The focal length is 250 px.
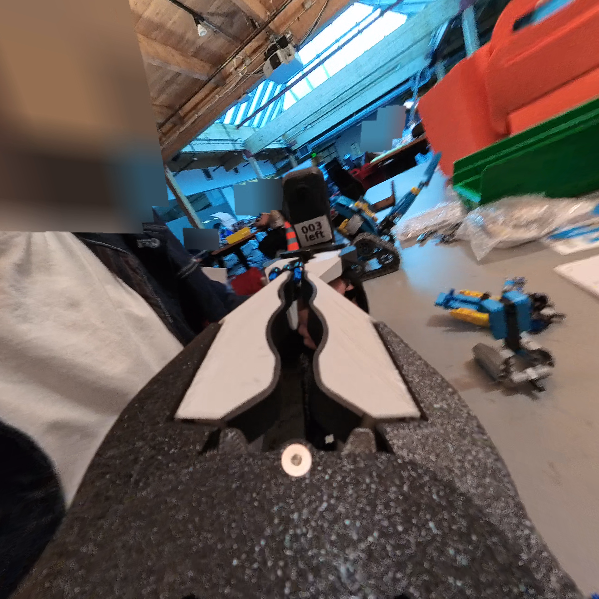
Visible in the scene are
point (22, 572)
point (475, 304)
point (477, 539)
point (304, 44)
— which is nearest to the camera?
point (477, 539)

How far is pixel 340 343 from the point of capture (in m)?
0.086

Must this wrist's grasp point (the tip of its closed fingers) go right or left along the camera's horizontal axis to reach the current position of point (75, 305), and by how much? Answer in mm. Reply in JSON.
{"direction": "left", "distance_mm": 194}

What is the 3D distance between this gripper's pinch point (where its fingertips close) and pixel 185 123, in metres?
6.078

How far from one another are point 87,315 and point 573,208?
1.793ft

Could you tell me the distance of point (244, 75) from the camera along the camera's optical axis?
13.721ft

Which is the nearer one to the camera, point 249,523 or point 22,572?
point 249,523

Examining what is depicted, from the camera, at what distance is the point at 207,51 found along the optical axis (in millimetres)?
3821

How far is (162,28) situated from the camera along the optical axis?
10.241ft

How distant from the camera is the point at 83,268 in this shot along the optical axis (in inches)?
9.32

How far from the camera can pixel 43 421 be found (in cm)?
17.7

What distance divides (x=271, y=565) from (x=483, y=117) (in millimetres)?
793

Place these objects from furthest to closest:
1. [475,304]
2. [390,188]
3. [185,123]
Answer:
[185,123], [390,188], [475,304]

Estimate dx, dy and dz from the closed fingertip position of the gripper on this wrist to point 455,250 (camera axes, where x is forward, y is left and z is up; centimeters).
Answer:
(28.9, -27.5, 7.2)

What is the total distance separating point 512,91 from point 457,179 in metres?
0.169

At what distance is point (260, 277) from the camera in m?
3.361

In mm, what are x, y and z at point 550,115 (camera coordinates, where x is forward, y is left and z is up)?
(511, -510, 374)

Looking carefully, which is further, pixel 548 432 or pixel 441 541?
pixel 548 432

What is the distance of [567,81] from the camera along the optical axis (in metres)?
0.488

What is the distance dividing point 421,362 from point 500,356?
0.168 metres

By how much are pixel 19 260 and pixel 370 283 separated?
451 millimetres

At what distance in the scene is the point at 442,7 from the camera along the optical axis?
4.638m

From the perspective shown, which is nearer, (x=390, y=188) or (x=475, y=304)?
(x=475, y=304)

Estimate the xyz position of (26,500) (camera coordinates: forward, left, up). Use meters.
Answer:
(0.155, 0.168, -0.124)

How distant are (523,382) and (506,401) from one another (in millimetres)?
23

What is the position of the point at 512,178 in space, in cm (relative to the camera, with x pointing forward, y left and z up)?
(40.5, -34.3, 19.5)

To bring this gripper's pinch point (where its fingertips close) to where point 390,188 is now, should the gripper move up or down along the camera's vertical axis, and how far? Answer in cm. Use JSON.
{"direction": "up", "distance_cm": 57.2}
